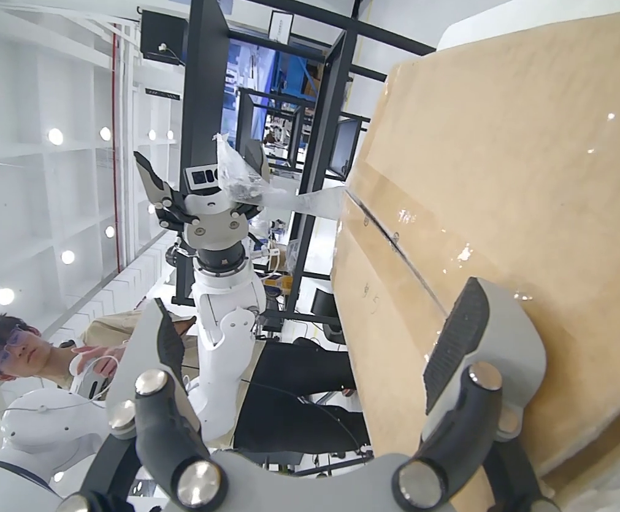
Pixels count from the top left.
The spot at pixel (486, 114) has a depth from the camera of 0.12 m.
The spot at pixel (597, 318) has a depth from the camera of 0.07 m.
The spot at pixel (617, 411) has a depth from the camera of 0.06 m.
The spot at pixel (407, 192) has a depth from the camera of 0.18 m.
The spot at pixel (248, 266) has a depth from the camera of 0.41 m.
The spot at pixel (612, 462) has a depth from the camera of 0.06 m.
